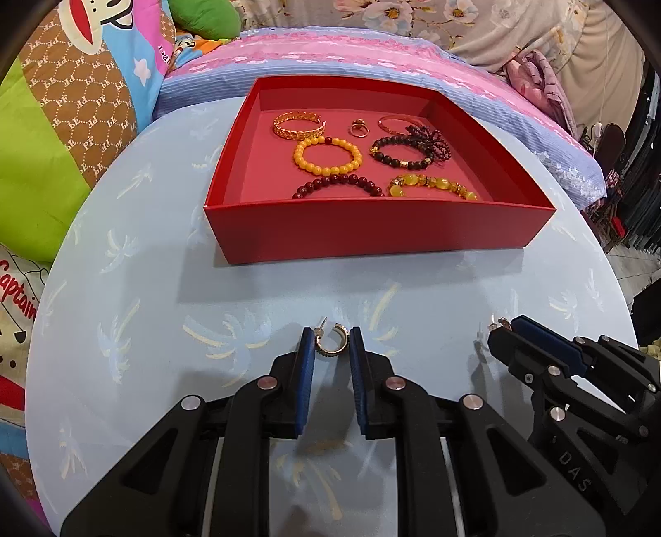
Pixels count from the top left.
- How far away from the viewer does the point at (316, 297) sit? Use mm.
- 142 millimeters
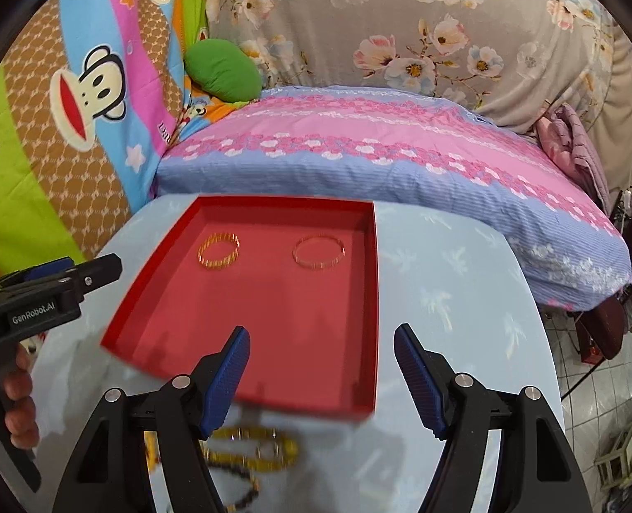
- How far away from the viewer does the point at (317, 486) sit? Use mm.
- 133 millimeters
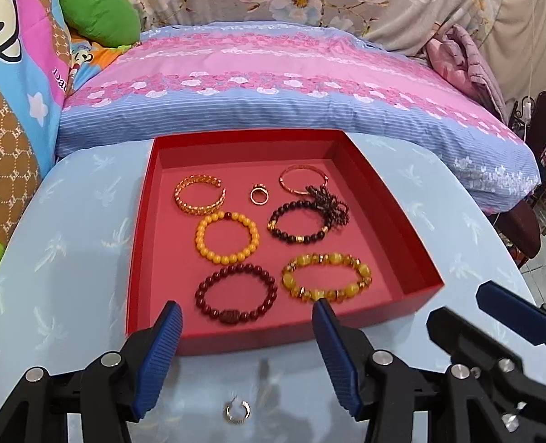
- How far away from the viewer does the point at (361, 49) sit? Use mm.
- 907 millimeters
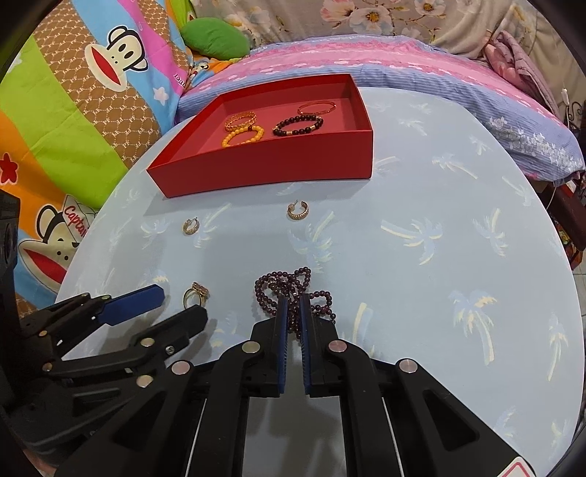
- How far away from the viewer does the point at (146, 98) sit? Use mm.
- 366 millimeters
